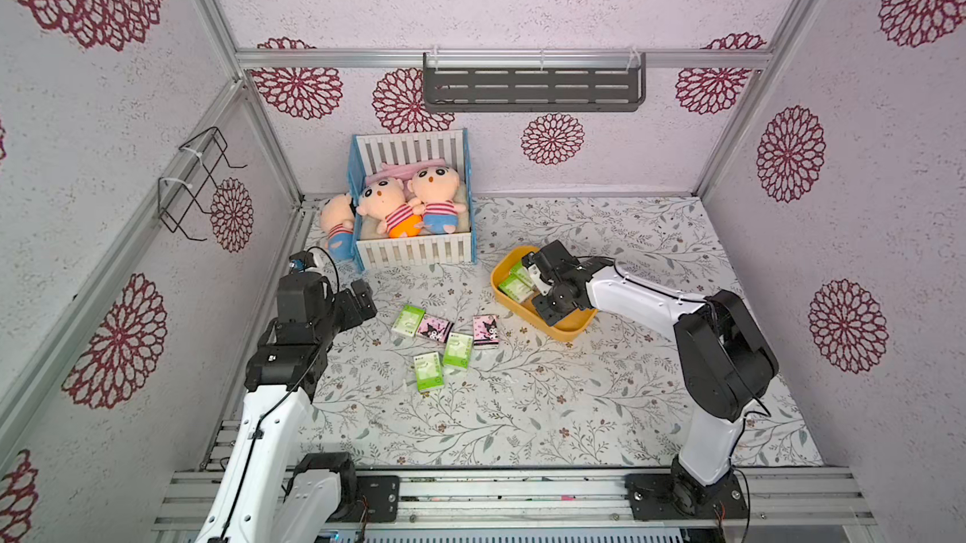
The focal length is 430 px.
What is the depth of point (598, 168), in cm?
123.2
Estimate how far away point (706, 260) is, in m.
1.098
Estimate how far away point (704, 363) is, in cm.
49.3
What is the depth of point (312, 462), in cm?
66.7
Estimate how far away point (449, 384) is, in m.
0.895
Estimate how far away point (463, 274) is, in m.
1.068
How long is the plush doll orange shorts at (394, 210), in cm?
17.0
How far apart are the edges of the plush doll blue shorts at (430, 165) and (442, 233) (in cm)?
16.7
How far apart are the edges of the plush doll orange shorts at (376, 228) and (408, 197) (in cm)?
11.0
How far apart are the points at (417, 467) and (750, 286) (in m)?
0.897
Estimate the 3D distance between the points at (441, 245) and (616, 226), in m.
0.493
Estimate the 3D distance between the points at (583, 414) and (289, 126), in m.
0.980
